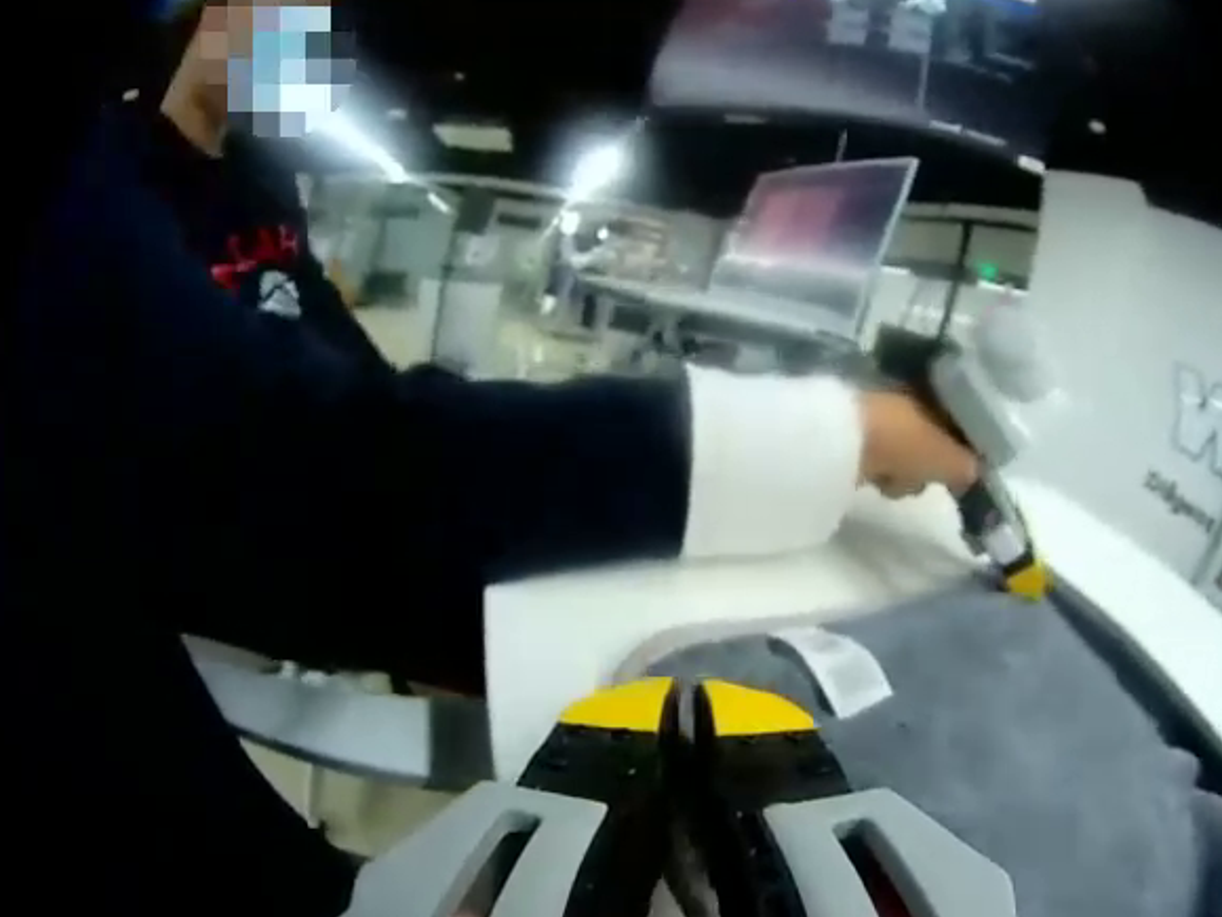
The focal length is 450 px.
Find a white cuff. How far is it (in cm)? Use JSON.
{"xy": [774, 437], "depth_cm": 19.6}
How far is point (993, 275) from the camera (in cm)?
259.9
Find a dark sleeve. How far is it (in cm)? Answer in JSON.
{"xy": [506, 479], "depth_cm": 16.7}
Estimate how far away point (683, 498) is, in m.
0.189
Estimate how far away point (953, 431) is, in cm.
23.1
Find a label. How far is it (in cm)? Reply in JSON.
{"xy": [848, 673], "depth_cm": 14.9}
